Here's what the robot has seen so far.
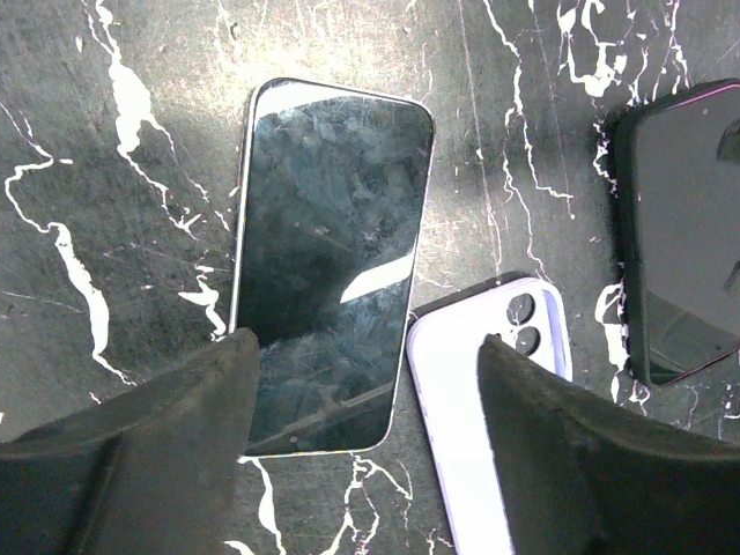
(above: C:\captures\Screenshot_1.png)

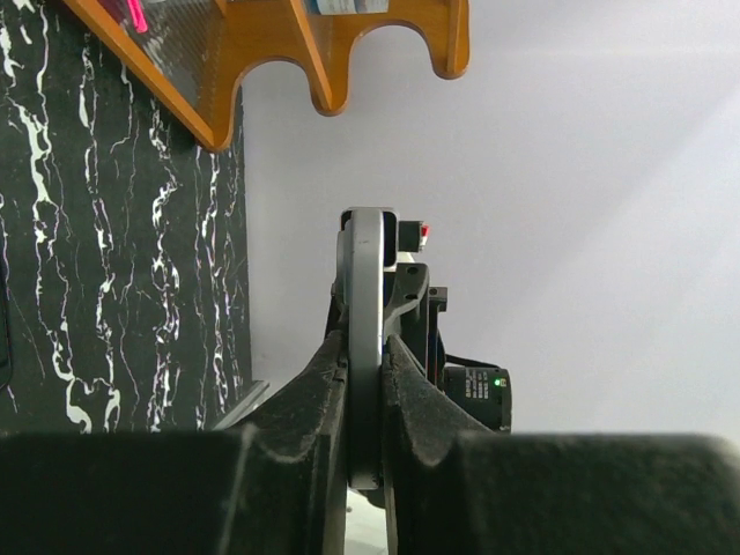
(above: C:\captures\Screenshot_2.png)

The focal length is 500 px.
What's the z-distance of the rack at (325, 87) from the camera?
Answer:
52.3 cm
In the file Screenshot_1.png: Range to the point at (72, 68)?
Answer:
15.7 cm
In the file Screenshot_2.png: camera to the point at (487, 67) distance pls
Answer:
71.3 cm
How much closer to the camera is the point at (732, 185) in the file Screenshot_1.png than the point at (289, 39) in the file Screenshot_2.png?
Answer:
32.5 cm
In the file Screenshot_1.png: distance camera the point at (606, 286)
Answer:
25.0 cm
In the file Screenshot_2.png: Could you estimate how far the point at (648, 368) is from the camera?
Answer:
73.2 cm
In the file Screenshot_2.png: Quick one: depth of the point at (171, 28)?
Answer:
50.2 cm
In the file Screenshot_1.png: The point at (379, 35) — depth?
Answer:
18.5 cm
